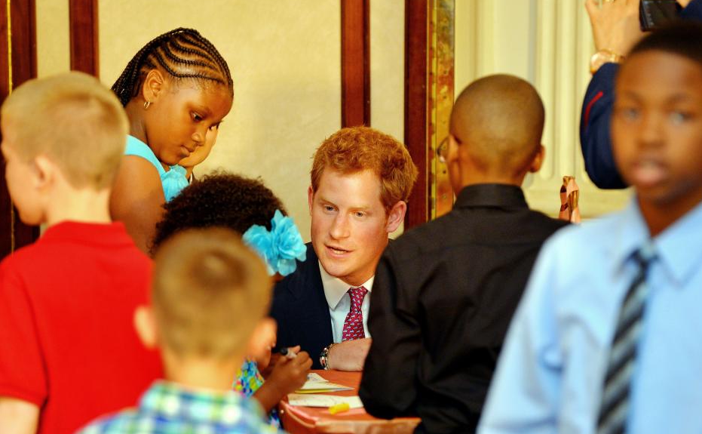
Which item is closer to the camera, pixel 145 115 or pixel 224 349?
pixel 224 349

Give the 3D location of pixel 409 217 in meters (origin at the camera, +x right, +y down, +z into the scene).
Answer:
(0.27, 0.00, 8.89)

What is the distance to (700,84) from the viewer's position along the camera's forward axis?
9.34 ft

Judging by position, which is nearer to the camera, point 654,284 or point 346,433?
point 654,284

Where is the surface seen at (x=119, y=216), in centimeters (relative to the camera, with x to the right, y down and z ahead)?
(-64, 0, 542)

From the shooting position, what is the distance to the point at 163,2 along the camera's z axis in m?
8.38

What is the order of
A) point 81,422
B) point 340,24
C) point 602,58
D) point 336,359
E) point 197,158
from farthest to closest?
point 340,24 > point 197,158 > point 336,359 > point 602,58 > point 81,422

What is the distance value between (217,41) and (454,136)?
4.48 metres

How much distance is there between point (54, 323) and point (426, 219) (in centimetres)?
561

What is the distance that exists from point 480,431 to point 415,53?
5.82 m

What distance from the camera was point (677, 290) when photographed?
2.75m

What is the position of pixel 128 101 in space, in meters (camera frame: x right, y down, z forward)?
(-0.70, -0.37, 6.20)

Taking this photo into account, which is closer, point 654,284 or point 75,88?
point 654,284

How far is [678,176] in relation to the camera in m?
2.82

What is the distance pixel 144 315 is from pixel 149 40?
5.53 m

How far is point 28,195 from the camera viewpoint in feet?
11.9

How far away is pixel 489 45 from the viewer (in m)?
8.42

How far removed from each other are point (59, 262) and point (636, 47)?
114 centimetres

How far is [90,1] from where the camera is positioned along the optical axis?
8.21m

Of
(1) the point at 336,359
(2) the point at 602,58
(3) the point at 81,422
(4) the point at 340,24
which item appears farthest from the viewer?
(4) the point at 340,24

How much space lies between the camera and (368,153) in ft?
19.8

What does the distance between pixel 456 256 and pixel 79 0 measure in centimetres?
452

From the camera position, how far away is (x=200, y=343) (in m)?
2.76
